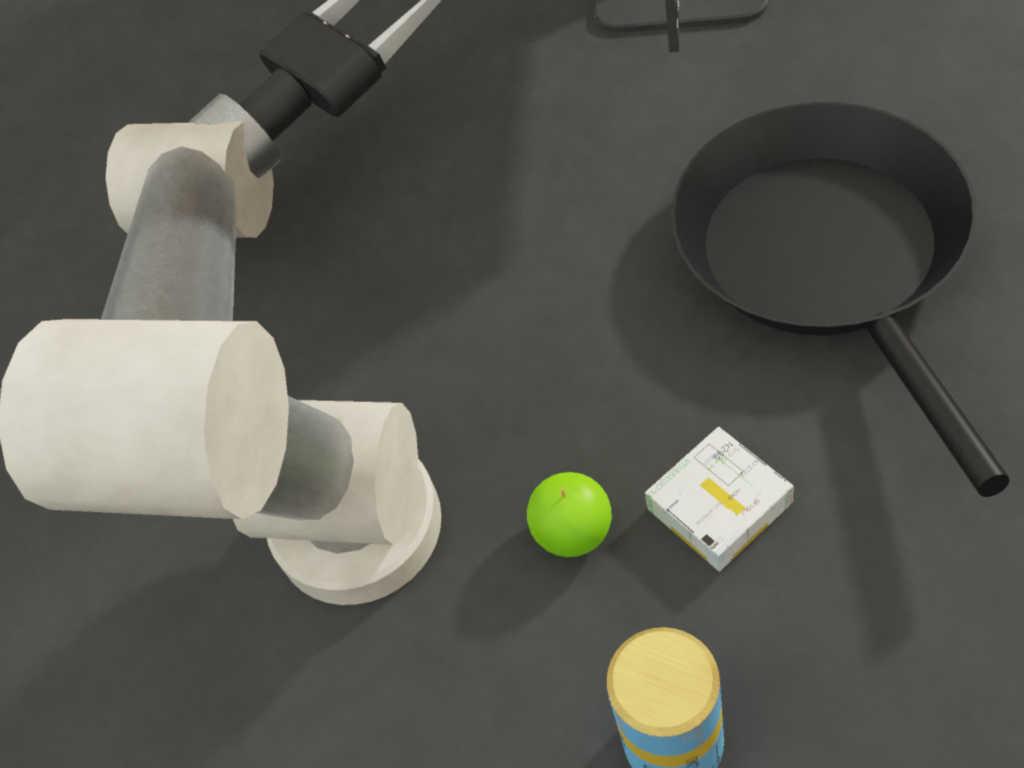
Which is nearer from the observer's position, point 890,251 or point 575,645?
point 575,645

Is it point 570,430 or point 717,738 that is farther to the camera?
point 570,430

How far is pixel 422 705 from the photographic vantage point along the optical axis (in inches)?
33.35

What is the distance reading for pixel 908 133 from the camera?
1013 mm

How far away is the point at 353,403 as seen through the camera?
85.2 centimetres

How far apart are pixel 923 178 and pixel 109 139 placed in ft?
2.613

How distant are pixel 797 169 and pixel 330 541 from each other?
0.525 m

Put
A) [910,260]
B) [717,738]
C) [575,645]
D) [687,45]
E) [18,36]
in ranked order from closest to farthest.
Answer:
1. [717,738]
2. [575,645]
3. [910,260]
4. [687,45]
5. [18,36]

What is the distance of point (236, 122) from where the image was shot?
3.353 feet

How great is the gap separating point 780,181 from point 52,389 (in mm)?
682

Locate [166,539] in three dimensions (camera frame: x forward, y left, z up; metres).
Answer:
(0.959, 0.275, -0.124)

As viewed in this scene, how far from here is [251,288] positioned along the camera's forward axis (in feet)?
3.583

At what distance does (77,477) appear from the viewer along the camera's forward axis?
583mm

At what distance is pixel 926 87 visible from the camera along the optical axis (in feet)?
3.577

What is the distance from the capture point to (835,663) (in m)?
0.815

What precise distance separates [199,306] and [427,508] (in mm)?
278

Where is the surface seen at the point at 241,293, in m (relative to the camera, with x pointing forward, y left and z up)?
(1.091, 0.245, 0.082)
